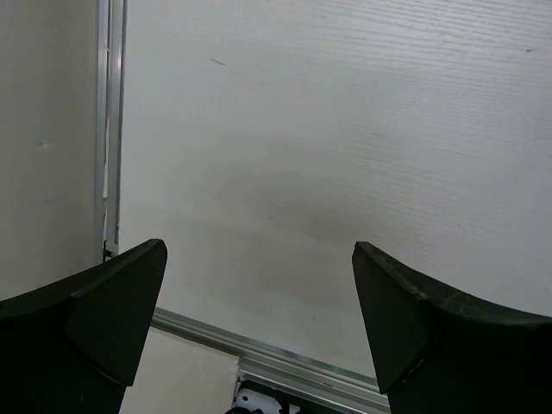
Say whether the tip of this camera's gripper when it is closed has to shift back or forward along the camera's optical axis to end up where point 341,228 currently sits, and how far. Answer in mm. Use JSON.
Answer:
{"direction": "forward", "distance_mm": 138}

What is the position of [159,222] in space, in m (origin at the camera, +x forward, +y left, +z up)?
(0.334, 0.109, -0.012)

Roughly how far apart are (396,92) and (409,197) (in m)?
0.080

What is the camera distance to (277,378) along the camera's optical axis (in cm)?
35.3

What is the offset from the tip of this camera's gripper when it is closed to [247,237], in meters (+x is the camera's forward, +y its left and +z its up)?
(0.164, 0.014, -0.008)

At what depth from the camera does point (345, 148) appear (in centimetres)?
26.9

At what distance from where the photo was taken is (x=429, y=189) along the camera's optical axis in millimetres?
261

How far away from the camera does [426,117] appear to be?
24.8 centimetres

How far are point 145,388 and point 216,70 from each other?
360 millimetres

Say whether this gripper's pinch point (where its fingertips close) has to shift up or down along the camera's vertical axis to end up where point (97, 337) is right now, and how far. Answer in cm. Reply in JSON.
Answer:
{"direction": "down", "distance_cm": 1.9}

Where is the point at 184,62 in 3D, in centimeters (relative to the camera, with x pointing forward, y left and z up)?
(28.3, 7.2, 12.4)

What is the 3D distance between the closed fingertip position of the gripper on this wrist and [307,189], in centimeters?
14.6

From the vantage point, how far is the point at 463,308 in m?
0.074

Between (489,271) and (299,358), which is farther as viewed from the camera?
(299,358)

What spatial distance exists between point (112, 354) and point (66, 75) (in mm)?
304

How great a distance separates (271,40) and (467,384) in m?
0.259

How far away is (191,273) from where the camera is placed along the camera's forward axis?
0.341 m

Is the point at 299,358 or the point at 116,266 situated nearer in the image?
the point at 116,266

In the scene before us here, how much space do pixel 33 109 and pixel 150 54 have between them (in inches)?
4.50

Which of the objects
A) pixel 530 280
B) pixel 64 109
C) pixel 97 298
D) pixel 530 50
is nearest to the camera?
pixel 97 298

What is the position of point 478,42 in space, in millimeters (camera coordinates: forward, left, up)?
(227, -141, 113)

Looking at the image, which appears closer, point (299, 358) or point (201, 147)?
point (201, 147)

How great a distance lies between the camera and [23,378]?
0.067 meters

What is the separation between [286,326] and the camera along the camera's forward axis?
330mm

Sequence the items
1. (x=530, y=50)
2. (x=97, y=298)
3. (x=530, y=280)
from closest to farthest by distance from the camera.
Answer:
(x=97, y=298), (x=530, y=50), (x=530, y=280)

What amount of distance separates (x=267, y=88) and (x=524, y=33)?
177mm

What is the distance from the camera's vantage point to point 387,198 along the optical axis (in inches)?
10.67
